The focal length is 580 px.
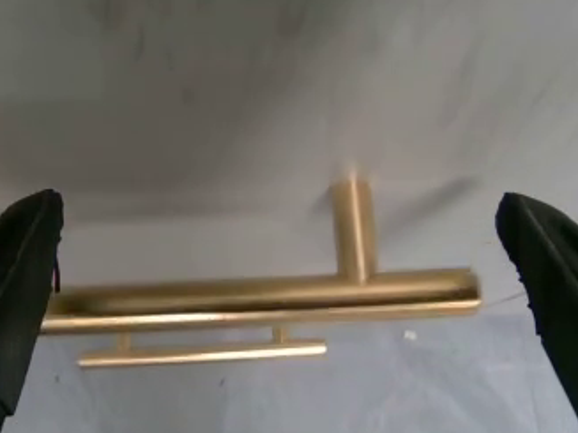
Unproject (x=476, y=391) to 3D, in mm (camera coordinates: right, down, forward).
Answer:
(168, 158, 534)

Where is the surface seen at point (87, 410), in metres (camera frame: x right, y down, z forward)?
(-0.180, 0.174, 0.500)

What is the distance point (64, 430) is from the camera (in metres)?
0.494

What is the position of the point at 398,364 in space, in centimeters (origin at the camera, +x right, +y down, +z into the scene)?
(9.8, 13.5, 53.5)

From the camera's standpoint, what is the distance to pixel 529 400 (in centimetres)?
53.7

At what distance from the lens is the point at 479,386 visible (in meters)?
0.536

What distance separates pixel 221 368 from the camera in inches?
20.46

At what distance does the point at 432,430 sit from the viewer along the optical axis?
1.709ft

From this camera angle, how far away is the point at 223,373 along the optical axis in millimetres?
518

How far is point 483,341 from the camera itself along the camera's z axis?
0.549m

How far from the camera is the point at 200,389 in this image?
0.514m

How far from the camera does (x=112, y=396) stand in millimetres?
505
